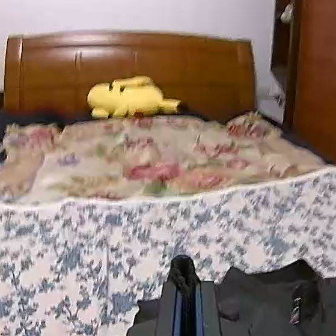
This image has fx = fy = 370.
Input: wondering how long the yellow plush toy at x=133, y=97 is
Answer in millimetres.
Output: 390 mm
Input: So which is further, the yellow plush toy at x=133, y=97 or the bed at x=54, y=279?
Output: the yellow plush toy
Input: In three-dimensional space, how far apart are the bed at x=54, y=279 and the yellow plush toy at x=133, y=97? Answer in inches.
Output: 52.4 in
